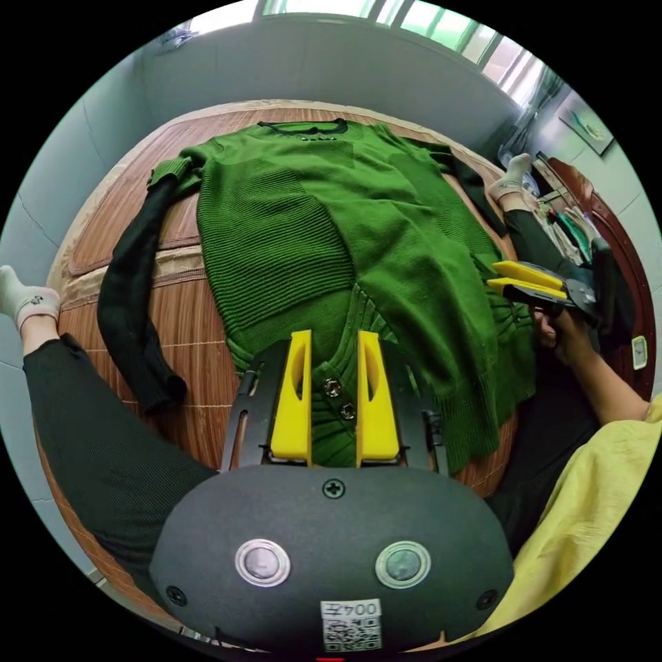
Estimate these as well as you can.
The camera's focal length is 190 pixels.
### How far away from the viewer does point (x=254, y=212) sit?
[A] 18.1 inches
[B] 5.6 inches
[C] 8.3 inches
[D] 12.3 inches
C

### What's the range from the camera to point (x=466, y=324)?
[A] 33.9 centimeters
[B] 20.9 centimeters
B

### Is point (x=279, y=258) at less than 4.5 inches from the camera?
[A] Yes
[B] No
B

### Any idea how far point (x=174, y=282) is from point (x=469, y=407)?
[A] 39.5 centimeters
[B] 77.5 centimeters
A

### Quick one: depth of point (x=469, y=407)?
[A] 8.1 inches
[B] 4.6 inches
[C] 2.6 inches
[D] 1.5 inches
A

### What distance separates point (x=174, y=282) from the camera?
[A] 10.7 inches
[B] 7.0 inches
B

